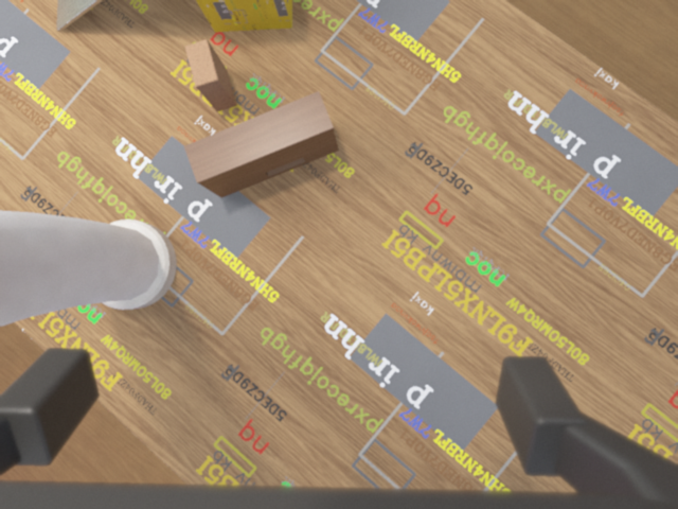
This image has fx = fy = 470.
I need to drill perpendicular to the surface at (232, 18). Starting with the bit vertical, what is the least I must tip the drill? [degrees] ~90°.
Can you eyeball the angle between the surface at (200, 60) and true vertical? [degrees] ~90°.
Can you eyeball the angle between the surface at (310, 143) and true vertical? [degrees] ~0°.
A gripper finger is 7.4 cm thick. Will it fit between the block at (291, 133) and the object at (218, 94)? No.
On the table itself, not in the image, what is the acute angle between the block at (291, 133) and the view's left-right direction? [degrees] ~21°.
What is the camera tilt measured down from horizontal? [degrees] ~84°.
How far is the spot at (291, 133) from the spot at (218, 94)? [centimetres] ~9.9 cm.
